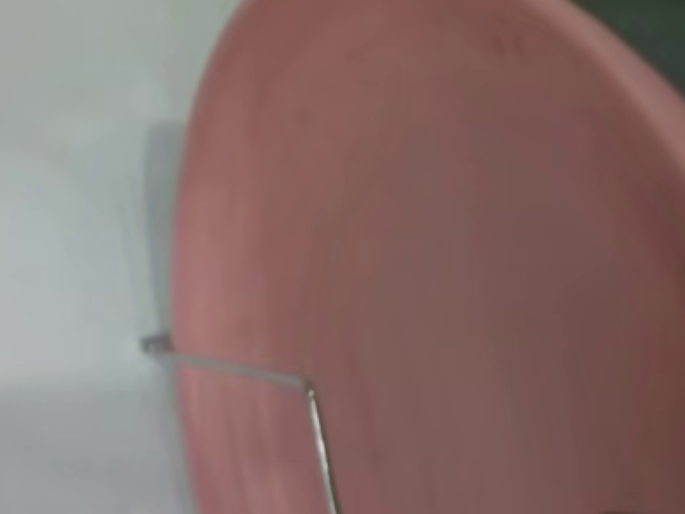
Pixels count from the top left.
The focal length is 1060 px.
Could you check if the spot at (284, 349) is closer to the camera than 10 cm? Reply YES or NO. NO
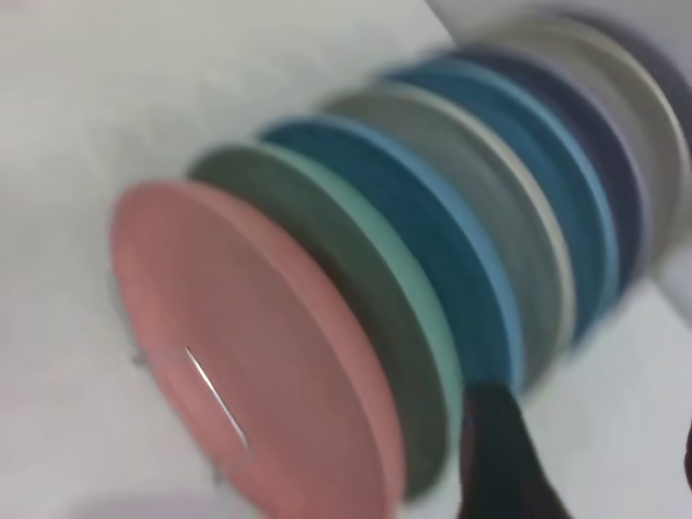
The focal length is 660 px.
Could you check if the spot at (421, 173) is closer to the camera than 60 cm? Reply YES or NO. YES
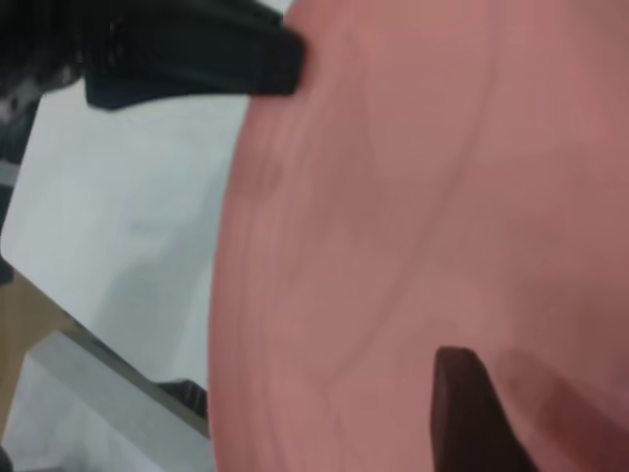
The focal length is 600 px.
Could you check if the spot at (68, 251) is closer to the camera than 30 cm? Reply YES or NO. NO
